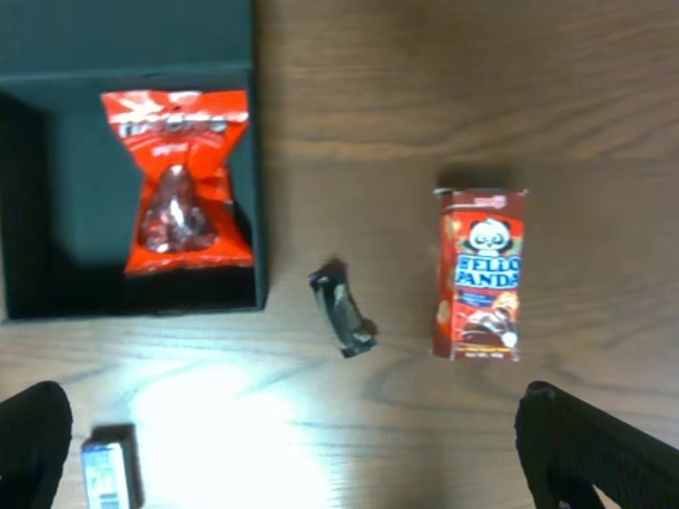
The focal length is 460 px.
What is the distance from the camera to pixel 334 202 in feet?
1.375

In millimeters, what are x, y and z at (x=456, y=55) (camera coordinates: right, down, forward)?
(104, -179, 423)

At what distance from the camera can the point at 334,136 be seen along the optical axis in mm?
415

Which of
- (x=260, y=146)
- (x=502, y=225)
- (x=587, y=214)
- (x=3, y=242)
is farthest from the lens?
(x=587, y=214)

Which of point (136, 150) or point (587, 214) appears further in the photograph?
point (587, 214)

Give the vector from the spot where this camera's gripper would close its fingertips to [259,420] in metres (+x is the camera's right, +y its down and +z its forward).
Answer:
(-0.065, 0.121, 0.329)

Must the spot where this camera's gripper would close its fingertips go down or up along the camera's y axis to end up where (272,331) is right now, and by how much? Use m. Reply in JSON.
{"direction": "down", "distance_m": 0.037}

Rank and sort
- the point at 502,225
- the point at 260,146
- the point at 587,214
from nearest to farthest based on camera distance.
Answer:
the point at 502,225 < the point at 260,146 < the point at 587,214

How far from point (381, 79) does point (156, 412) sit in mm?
368

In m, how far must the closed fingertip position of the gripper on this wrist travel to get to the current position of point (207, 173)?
0.308

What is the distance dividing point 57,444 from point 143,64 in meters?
0.306

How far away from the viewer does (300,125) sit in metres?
0.412

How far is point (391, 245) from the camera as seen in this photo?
1.400 ft

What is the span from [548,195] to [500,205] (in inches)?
3.37

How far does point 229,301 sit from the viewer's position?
397mm

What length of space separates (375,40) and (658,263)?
0.333m

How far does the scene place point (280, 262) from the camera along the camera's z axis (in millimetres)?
417

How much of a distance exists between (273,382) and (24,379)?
0.762 ft

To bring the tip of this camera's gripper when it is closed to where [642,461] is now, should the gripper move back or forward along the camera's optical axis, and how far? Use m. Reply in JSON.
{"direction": "back", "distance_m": 0.026}

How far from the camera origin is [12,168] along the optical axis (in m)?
0.332

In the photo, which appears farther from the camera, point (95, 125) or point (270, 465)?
point (270, 465)

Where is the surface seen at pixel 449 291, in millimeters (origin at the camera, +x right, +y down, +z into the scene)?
(90, 31, 396)

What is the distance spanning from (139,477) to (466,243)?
365 millimetres

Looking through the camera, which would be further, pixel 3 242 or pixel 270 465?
pixel 270 465

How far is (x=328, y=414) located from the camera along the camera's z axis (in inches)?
16.94

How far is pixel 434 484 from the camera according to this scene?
445mm

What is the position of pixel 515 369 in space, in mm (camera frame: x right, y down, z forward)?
(163, 108, 447)
